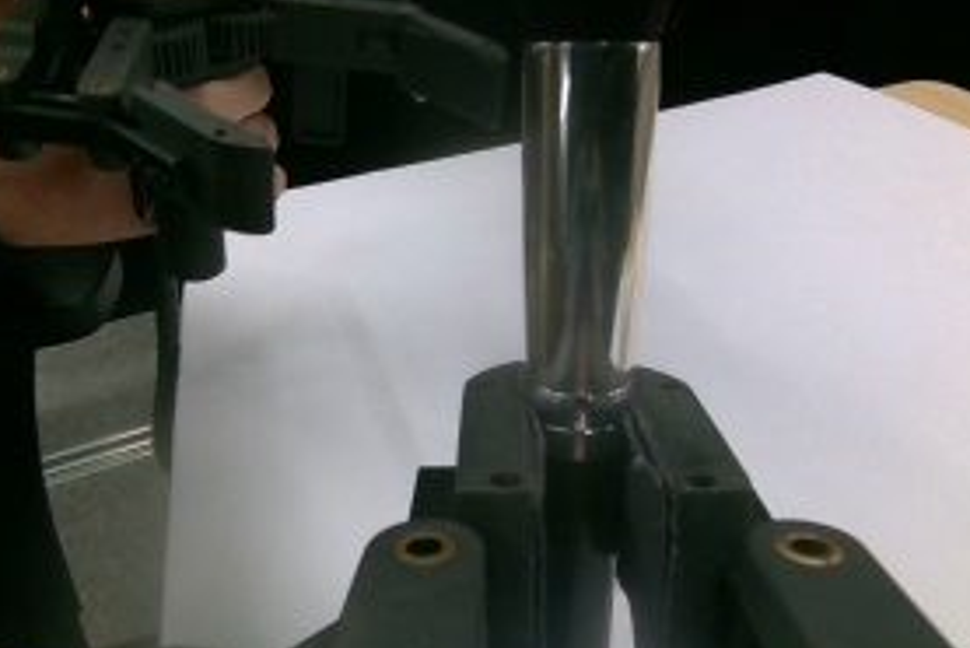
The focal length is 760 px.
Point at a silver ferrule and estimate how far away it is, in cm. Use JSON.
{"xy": [590, 78], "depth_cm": 7.6}
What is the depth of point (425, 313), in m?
0.39
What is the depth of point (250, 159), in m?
0.17
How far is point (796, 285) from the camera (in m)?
0.37
